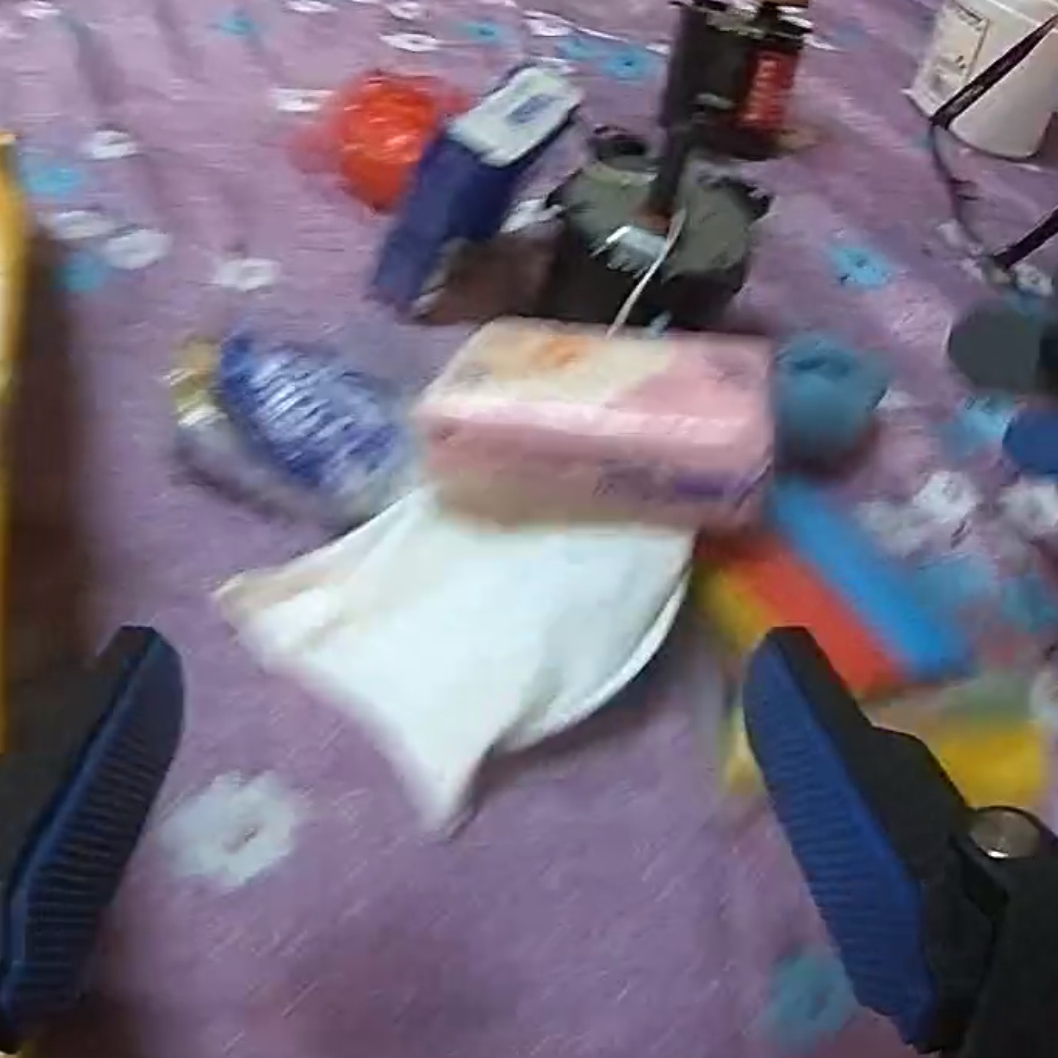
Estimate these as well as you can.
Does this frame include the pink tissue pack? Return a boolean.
True
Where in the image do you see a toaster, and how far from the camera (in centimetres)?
I don't see a toaster.
